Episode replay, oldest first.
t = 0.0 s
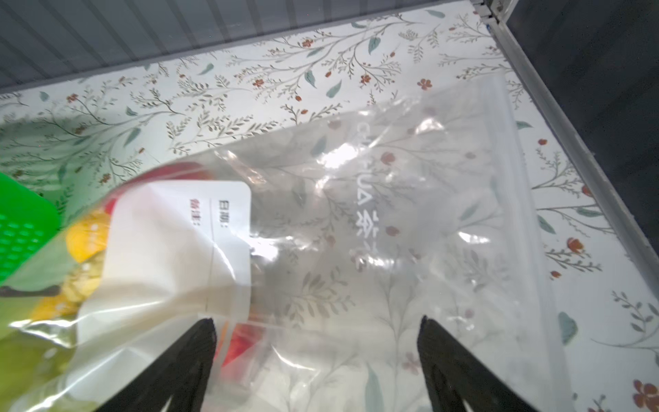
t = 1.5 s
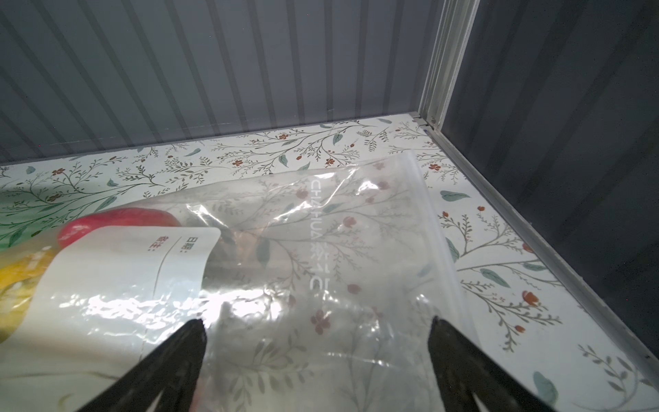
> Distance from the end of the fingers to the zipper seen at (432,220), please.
8.1 inches
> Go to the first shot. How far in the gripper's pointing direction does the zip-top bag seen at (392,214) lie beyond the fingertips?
5.1 inches
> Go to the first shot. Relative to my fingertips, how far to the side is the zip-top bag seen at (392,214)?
right by 2.9 inches
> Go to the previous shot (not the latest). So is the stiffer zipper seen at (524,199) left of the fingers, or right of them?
right
